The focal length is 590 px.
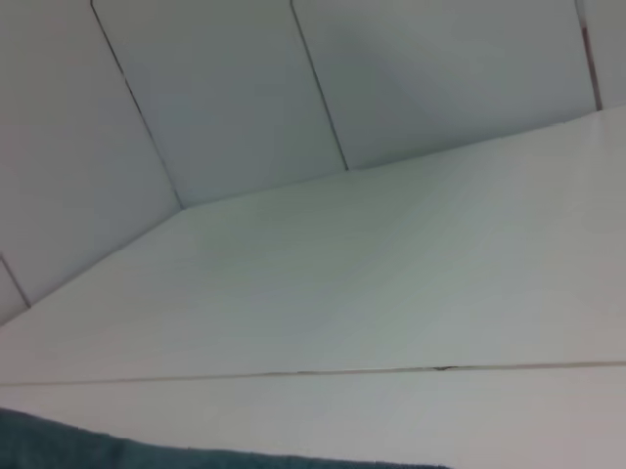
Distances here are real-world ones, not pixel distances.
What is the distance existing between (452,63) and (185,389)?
1.984 feet

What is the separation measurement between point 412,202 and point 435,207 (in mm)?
51

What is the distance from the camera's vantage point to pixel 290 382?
45.5 centimetres

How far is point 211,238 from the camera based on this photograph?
0.93m

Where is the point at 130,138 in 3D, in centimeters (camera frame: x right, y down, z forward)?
(-33.7, -17.5, 106.3)

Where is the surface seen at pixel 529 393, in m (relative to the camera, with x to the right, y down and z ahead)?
(0.123, 0.092, 0.349)

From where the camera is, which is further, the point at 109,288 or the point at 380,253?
the point at 109,288

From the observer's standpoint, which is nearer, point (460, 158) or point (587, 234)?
point (587, 234)

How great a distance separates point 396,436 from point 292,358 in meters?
0.15

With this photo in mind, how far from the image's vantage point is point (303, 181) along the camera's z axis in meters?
1.06

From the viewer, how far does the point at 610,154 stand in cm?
68.3

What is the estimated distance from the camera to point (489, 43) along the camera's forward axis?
834mm

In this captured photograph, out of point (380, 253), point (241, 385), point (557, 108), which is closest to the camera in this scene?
point (241, 385)

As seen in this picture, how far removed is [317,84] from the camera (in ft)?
3.10

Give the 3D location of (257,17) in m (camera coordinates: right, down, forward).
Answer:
(-0.096, -0.342, 0.930)

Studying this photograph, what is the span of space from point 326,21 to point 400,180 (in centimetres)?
26.5

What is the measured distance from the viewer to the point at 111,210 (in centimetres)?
101.5

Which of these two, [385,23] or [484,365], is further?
[385,23]

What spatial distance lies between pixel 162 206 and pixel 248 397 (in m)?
0.72

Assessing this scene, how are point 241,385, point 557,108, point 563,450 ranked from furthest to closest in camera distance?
point 557,108 → point 241,385 → point 563,450

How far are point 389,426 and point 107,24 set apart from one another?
913 millimetres

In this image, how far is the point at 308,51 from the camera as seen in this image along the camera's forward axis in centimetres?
92.6

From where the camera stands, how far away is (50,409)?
0.57 meters
